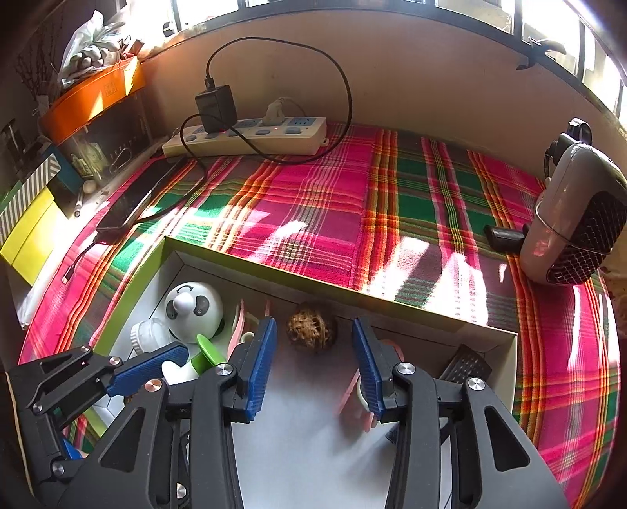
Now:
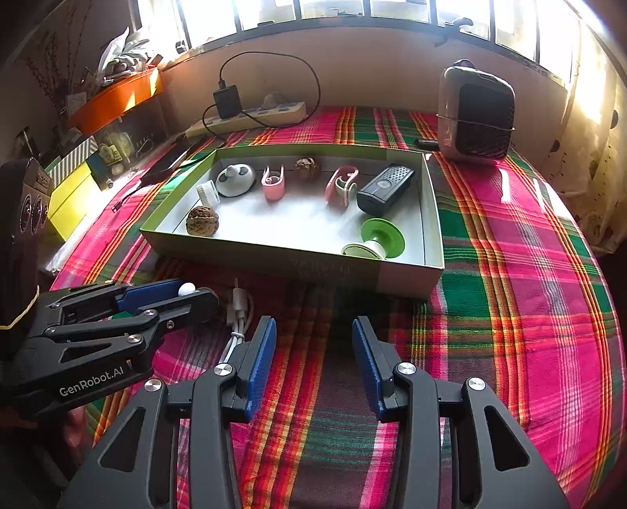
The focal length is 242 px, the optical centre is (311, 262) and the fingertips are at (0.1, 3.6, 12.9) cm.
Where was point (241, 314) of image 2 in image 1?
out of view
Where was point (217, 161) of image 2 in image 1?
[171, 254]
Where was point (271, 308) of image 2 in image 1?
out of view
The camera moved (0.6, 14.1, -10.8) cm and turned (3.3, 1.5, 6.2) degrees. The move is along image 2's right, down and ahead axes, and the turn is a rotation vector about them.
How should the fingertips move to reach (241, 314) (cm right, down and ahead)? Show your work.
In image 1: out of view, so can't triangulate
Depth by eye ≈ 14.3 cm
Right of the camera ≈ -4.4 cm
Down from the camera ≈ 3.3 cm
From the fingertips = (right, down, depth) - fingertips = (-4.4, 3.3, 14.3) - (0.1, 3.6, 12.9) = (-4.5, -0.3, 1.4) cm
Between the fingers? maybe
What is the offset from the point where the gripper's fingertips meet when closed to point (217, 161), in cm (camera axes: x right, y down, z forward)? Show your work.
In image 1: (171, 254)
Lens distortion: too large to triangulate
Depth by eye ≈ 26.7 cm
Right of the camera ≈ -11.8 cm
Down from the camera ≈ -12.6 cm
From the fingertips = (right, down, depth) - fingertips = (-11.8, -12.6, 26.7) - (0.1, 3.6, 12.9) = (-11.9, -16.2, 13.8) cm
Between the fingers? no
